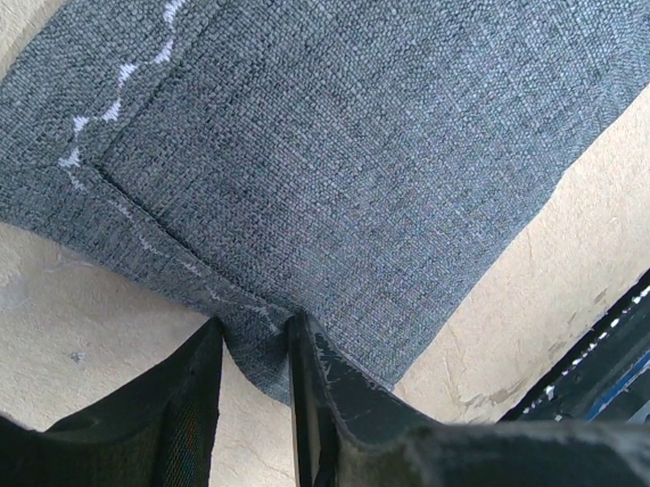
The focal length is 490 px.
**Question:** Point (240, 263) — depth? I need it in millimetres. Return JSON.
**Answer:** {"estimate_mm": 145}

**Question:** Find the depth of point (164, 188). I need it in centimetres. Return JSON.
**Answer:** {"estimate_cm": 12}

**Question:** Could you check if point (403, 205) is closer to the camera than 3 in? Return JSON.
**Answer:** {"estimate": false}

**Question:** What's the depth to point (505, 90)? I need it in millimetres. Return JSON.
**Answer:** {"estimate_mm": 160}

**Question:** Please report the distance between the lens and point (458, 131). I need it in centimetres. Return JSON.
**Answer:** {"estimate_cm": 16}

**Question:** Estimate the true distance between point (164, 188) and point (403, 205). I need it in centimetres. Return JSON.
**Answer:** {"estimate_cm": 8}

